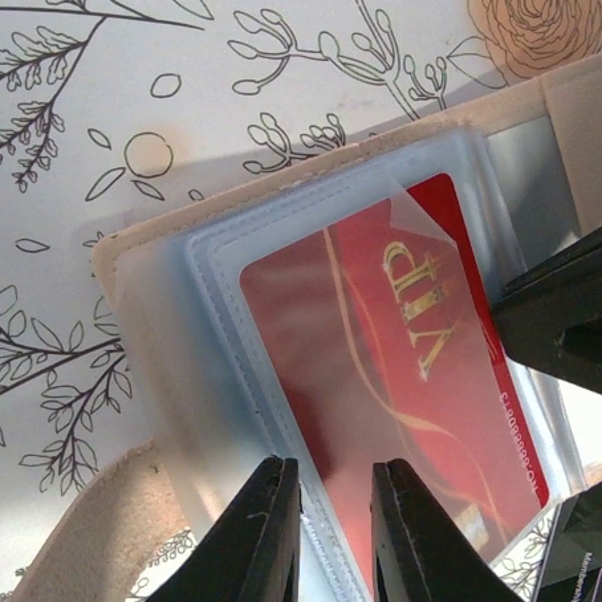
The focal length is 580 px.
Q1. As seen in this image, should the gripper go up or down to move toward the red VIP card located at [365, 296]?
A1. Up.

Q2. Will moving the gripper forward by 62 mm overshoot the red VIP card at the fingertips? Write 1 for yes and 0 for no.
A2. 1

